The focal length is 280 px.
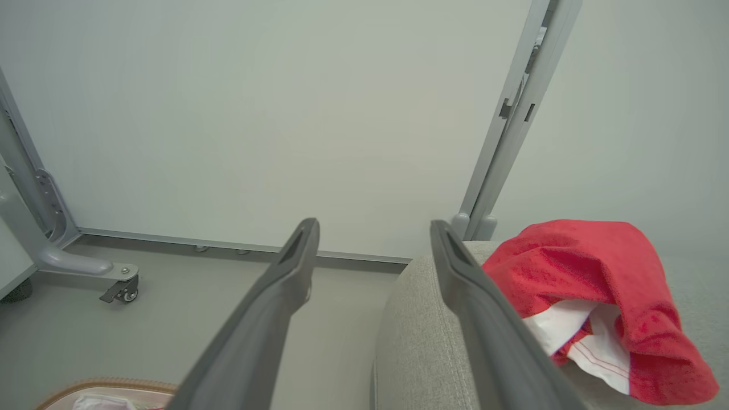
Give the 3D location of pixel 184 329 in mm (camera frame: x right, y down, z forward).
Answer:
(-380, 267, 581)

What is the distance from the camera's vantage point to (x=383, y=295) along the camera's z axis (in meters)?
0.723

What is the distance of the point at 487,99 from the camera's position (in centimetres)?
53.6

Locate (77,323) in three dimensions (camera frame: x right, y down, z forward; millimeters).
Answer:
(-604, 250, 556)

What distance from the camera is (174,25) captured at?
1.506 feet

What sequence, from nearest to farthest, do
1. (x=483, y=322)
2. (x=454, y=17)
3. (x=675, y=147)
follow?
1. (x=483, y=322)
2. (x=454, y=17)
3. (x=675, y=147)

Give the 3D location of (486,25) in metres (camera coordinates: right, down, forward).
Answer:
(0.210, -0.308, 0.471)

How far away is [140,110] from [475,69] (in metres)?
0.648

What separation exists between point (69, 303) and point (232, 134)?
0.534 m

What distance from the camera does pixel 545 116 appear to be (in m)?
0.547

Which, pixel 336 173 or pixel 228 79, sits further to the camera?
pixel 336 173

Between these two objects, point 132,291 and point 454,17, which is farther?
point 132,291

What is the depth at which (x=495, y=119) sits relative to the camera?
55.6cm

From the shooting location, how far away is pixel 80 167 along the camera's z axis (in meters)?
0.594

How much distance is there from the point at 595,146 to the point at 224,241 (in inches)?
34.69

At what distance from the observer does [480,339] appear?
0.066m

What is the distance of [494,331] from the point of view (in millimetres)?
65

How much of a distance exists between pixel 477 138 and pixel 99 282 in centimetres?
92.8

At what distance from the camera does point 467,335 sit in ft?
0.242

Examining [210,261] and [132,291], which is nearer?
[132,291]

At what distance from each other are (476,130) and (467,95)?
0.244 feet

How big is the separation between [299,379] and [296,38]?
623 millimetres

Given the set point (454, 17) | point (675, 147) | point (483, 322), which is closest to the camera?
point (483, 322)
